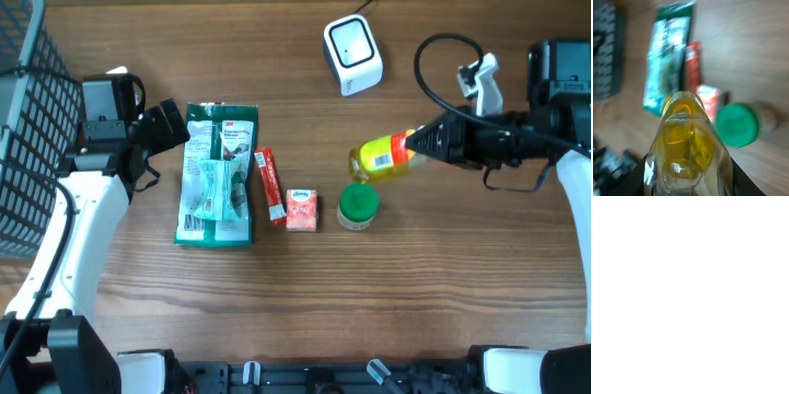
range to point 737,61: 34.0cm
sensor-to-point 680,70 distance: 43.1cm
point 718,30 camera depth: 36.6cm
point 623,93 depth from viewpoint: 66.1cm
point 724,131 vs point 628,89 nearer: point 724,131
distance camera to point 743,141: 25.2cm
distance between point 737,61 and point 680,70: 14.7cm
